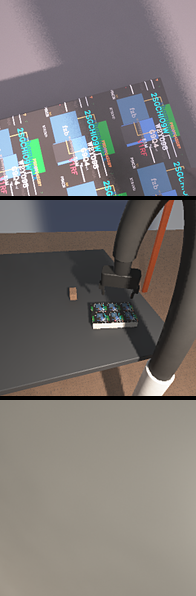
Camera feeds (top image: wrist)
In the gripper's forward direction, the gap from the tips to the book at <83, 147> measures 3.4 in.
